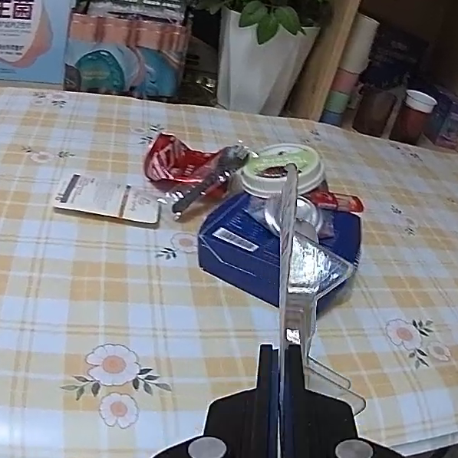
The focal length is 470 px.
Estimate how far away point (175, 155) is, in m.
0.516
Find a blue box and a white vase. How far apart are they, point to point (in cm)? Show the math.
Blue box: pixel (4, 4), depth ~ 64.8 cm
White vase: pixel (256, 73), depth ~ 78.6 cm
Offset in the image plane ~ 45.2 cm
Depth offset = 78.6 - 64.8 = 13.8 cm
Straight-line distance = sqrt(offset in the image plane**2 + depth offset**2) = sqrt(45.2**2 + 13.8**2) = 47.3 cm
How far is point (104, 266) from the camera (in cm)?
40.3
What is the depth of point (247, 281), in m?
0.424
